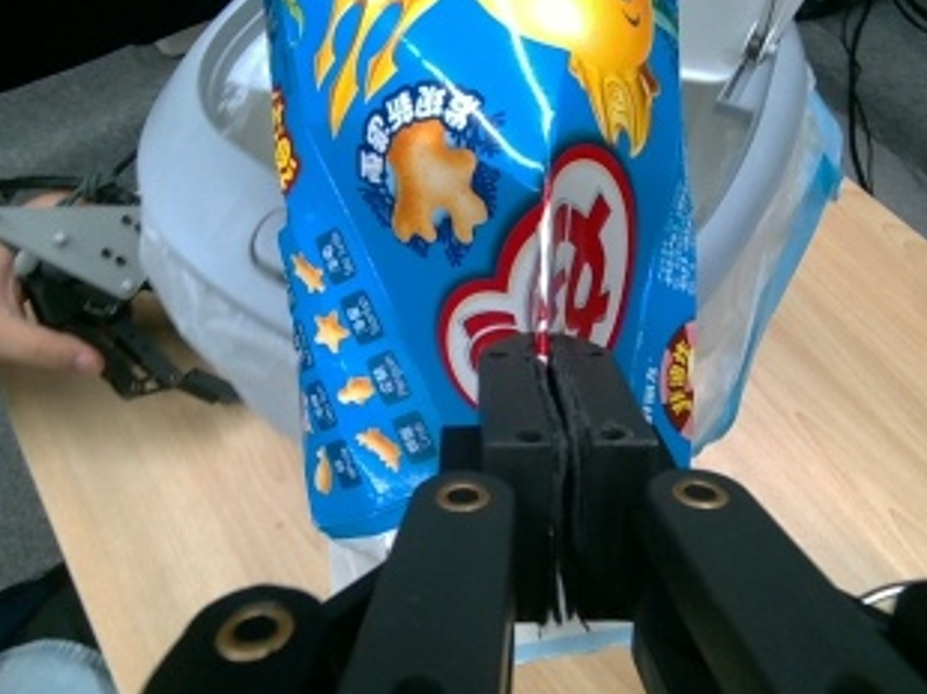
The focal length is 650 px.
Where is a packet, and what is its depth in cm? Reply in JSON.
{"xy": [482, 154], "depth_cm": 10.8}
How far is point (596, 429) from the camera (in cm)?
8.0
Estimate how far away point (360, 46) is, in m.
0.12
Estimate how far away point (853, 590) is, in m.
0.37
